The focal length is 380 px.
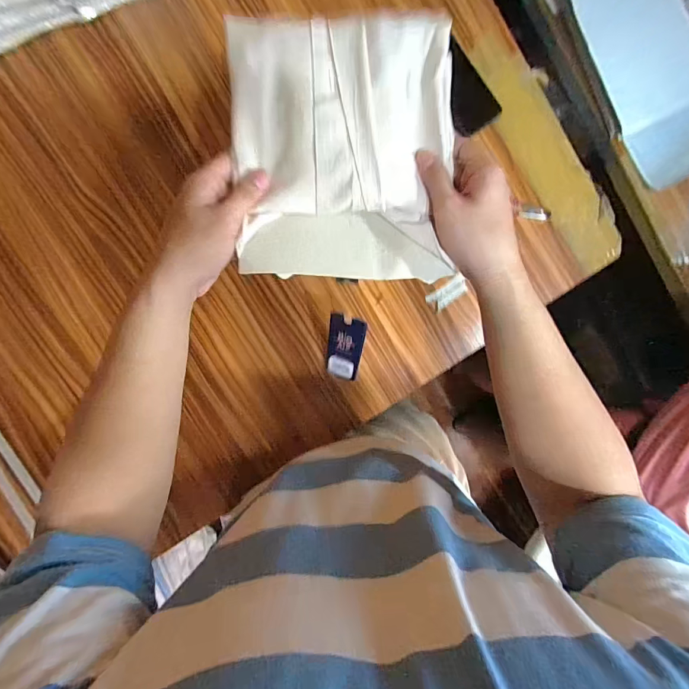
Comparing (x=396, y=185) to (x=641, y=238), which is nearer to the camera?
(x=396, y=185)

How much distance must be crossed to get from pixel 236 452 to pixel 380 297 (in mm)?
297

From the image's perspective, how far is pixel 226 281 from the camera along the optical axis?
1.737 feet

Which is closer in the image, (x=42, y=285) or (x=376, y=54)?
(x=376, y=54)

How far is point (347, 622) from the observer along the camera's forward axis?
22.2cm

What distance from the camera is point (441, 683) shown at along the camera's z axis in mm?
182

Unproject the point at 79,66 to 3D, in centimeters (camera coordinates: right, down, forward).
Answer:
(-35.0, -36.7, 50.5)

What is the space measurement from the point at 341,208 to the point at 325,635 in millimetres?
323

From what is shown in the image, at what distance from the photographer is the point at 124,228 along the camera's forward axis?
51.1 cm

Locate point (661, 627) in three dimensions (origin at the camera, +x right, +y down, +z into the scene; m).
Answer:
(0.190, 0.169, 0.229)

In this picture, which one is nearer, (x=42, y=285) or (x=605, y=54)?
(x=42, y=285)

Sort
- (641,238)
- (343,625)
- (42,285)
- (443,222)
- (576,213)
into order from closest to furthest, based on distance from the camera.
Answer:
(343,625), (443,222), (42,285), (576,213), (641,238)

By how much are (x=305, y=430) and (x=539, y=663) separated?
39.2cm

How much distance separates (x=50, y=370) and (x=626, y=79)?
3.299 feet

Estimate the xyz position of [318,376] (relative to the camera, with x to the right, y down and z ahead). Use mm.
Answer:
(-38, 46, 547)

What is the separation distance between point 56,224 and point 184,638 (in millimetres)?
510

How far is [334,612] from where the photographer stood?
23.0cm

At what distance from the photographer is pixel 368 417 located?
559 millimetres

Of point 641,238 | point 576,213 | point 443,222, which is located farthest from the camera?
point 641,238

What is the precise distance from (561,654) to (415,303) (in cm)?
43.7

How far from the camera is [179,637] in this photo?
0.231 metres

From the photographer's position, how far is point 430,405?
143.4 cm

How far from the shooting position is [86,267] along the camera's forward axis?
0.506m
